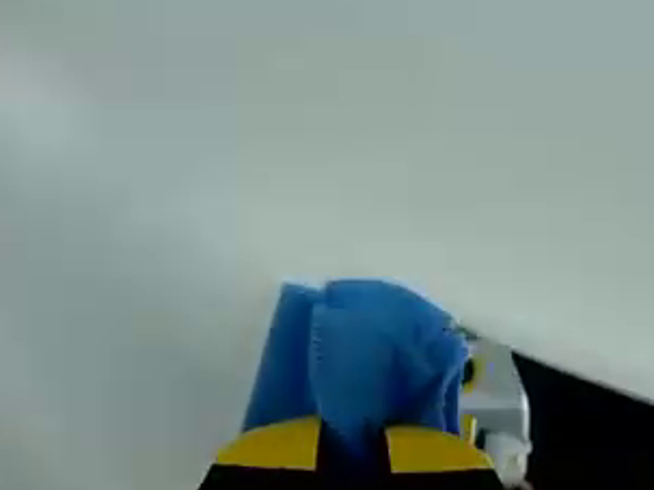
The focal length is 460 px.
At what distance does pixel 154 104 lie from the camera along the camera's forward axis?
200 mm

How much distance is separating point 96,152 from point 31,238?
5.8 cm

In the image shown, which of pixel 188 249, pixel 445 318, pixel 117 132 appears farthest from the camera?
pixel 117 132

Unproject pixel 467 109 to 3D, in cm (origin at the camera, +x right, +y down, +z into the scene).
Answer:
(5.2, -4.9, 15.6)

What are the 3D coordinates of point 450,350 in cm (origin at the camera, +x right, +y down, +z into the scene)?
(3.2, 2.8, 11.4)

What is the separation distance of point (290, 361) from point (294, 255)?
0.158 ft

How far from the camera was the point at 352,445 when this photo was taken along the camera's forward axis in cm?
10.0

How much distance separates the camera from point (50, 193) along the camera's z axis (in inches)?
8.08

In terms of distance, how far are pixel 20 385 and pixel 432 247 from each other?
7.87 inches

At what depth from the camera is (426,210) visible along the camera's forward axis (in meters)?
0.150

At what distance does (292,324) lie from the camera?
122 millimetres

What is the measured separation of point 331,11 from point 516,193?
4.58 inches

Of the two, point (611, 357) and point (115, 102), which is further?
point (115, 102)

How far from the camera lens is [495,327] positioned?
0.133 metres

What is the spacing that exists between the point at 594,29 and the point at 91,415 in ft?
0.870

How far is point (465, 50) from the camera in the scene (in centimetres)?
16.3

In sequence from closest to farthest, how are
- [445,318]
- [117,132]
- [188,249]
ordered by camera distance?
[445,318] < [188,249] < [117,132]

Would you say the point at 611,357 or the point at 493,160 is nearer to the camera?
the point at 611,357

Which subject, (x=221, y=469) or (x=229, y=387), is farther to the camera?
(x=229, y=387)

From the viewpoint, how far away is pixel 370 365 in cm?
10.8

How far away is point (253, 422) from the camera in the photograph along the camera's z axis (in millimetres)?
121

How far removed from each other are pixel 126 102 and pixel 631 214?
0.228m

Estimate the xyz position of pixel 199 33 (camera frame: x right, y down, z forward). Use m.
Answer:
(-0.065, -0.106, 0.206)
